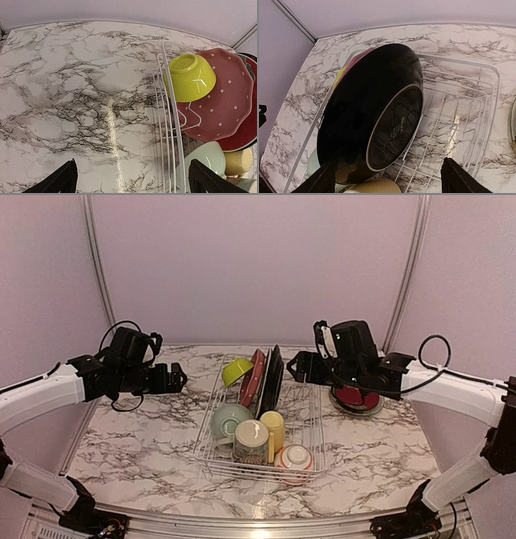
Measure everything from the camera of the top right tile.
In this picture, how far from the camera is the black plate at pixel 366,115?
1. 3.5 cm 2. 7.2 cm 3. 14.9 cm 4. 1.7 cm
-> 3
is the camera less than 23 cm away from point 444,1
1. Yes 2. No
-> 2
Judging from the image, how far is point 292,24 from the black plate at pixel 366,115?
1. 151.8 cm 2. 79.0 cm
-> 2
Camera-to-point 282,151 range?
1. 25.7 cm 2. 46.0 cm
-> 2
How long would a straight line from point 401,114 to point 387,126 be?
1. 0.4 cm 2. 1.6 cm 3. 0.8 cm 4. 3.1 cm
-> 4
